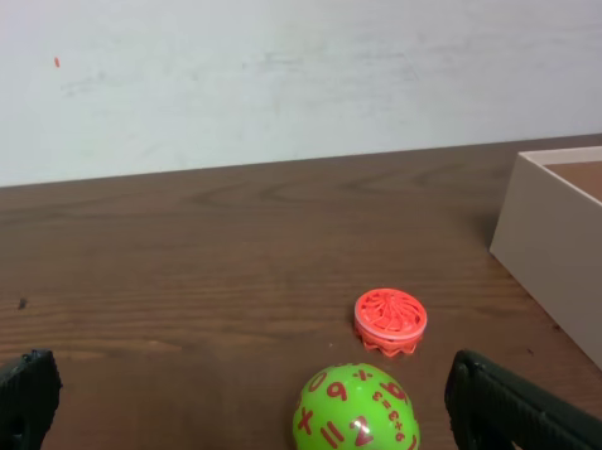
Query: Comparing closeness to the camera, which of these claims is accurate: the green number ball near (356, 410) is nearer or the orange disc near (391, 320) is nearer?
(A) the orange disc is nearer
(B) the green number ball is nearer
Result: (B)
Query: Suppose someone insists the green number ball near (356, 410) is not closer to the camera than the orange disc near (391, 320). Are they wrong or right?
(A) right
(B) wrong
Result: (B)
